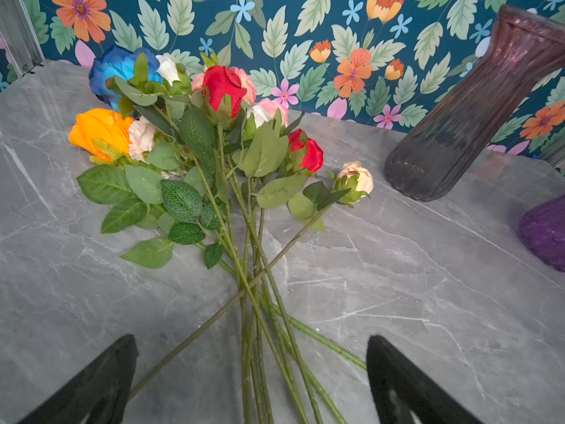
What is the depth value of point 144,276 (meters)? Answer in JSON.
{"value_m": 0.206}
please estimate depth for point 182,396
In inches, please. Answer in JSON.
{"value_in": 6.5}
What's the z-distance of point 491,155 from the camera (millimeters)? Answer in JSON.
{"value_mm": 625}
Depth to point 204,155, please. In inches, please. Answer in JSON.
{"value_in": 9.3}
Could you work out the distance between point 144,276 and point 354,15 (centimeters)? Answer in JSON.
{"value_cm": 49.6}
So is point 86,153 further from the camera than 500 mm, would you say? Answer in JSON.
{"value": false}
